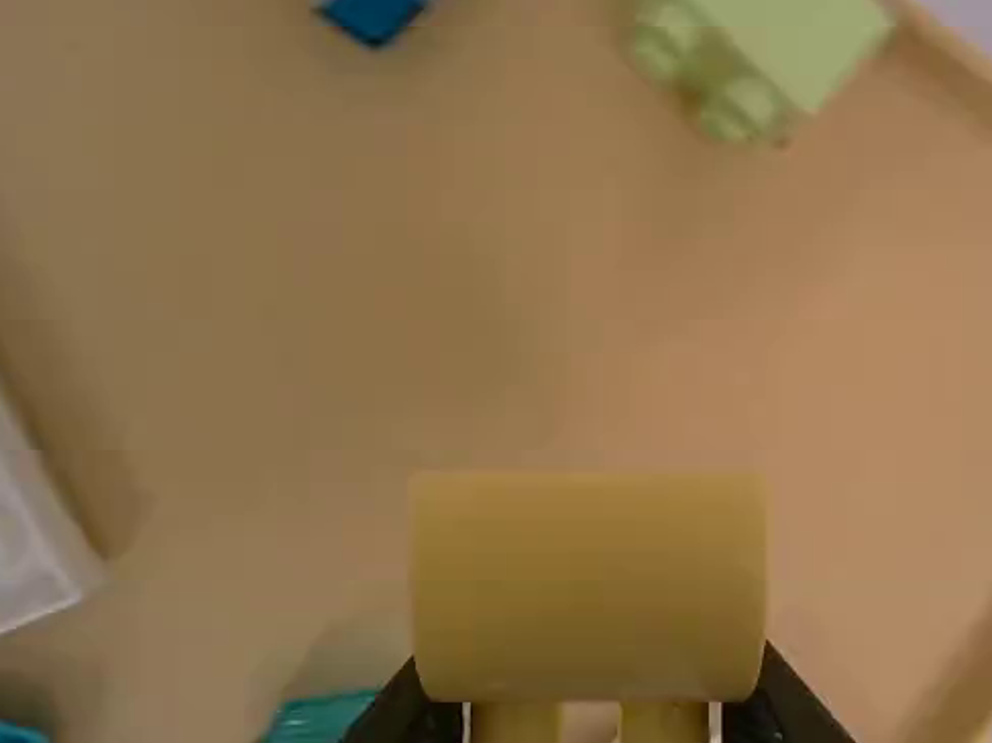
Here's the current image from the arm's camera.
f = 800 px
Operator: What planar nudge makes the fingers point straight at the pale green block near x=766, y=13? Tell me briefly.
Robot: 0.026 meters right and 0.072 meters up, roughly.
Operator: If we only count the gripper's forward direction, how far is the pale green block near x=766, y=13 from the fingertips? Tell me briefly.
Robot: I'd say 0.058 meters.
